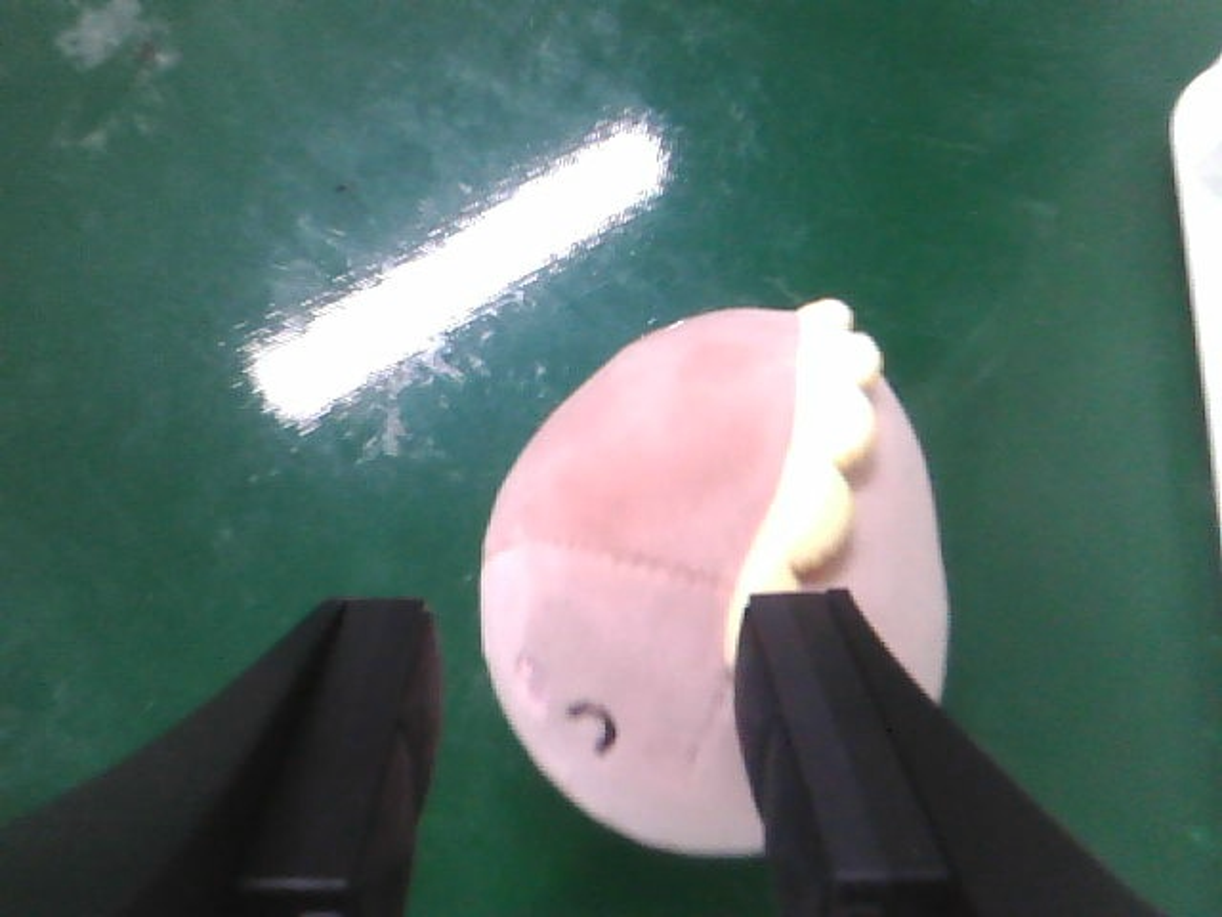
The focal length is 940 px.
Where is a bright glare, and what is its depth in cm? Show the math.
Location: (461, 268)
Opposite edges: (259, 395), (665, 147)
Apparent span = sqrt((665 - 259)^2 + (395 - 147)^2) = 476 px
Physical span ≈ 12.0 cm
Depth = focal length * physical span / apparent span = 940 * 12.0 / 476 = 23.7 cm
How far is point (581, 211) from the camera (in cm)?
24.1
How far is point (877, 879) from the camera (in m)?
0.072
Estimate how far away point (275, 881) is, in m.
0.074
